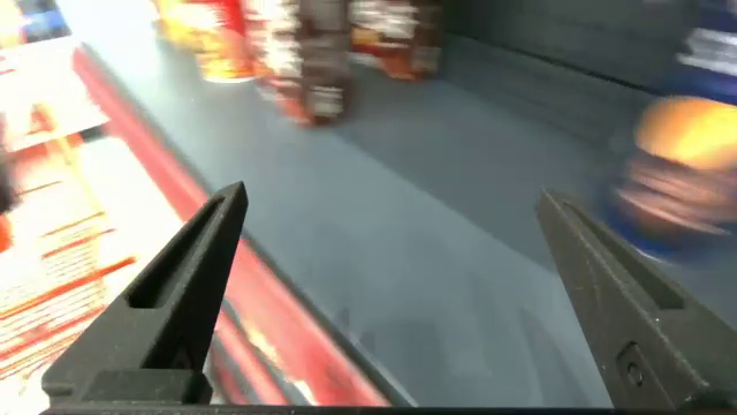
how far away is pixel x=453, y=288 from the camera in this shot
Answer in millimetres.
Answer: Depth: 246 millimetres.
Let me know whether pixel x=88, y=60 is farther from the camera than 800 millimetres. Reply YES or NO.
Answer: NO
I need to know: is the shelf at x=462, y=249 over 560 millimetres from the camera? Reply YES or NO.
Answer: NO
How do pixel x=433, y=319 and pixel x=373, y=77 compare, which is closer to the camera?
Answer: That would be pixel x=433, y=319.
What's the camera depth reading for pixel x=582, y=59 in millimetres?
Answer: Roughly 334 millimetres.
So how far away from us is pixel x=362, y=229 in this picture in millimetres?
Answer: I'd say 280 millimetres.
